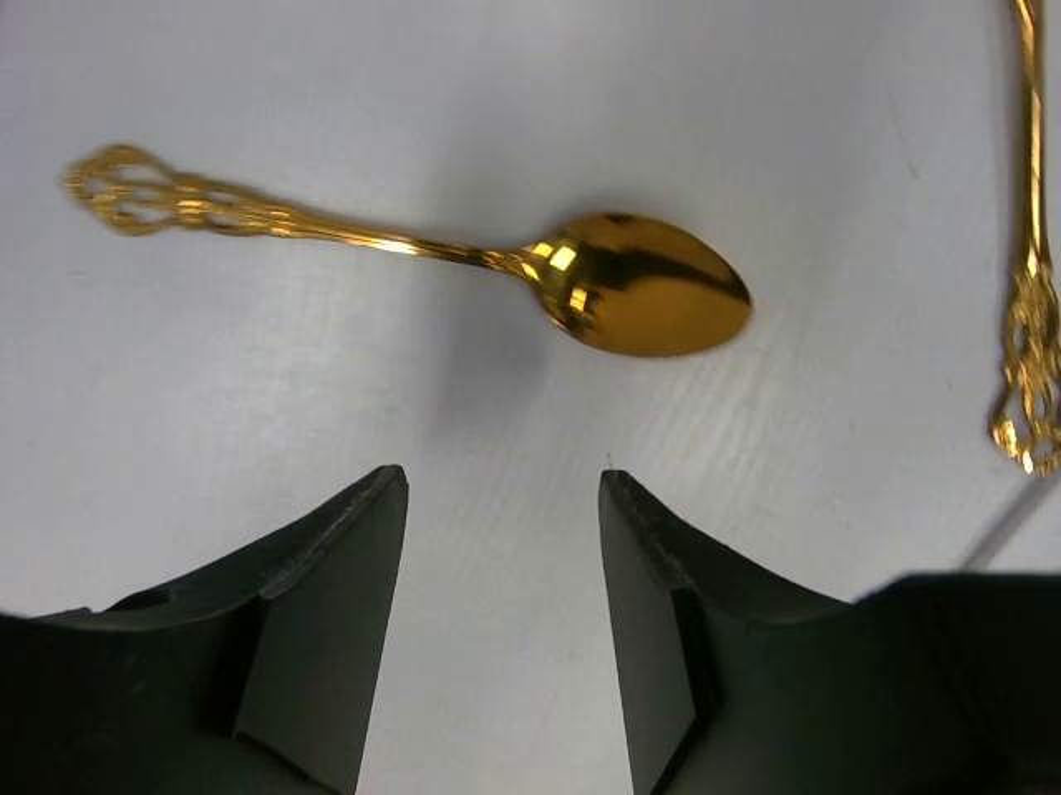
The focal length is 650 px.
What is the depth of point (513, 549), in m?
0.197
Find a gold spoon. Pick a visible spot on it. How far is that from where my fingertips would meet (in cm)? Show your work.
Where the fingertips would meet: at (499, 482), depth ≈ 14.9 cm
Gold spoon: at (632, 285), depth ≈ 14.6 cm
Forward = object depth - fingertip depth = 14.6 - 14.9 = -0.3 cm
Right of the fingertips ≈ 3.0 cm
Down from the fingertips ≈ -4.4 cm
Straight-line distance = sqrt(forward^2 + right^2 + down^2) = sqrt((-0.3)^2 + 3.0^2 + (-4.4)^2) = 5.3 cm
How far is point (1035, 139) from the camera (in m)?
0.156
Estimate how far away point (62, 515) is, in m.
0.185
